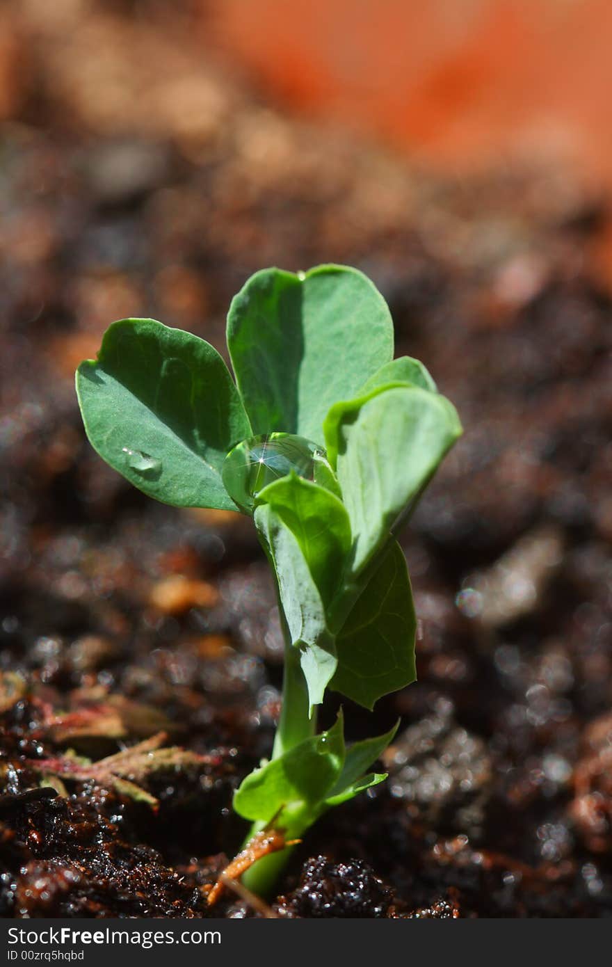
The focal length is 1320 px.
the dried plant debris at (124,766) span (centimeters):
1.5
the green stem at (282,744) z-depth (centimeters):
10.1
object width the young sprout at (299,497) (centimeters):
2.4
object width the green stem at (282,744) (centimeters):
0.3
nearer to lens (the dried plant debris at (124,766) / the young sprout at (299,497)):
young sprout
